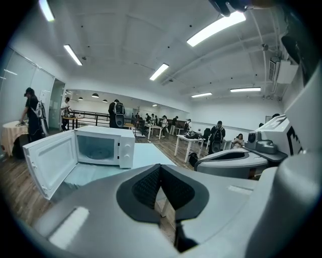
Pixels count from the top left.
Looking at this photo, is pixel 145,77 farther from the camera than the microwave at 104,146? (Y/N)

Y.

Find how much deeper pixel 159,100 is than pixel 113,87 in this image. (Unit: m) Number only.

1.27

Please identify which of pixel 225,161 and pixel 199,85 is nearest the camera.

pixel 225,161

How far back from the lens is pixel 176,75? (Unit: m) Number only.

3.22

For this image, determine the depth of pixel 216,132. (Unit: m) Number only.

2.65

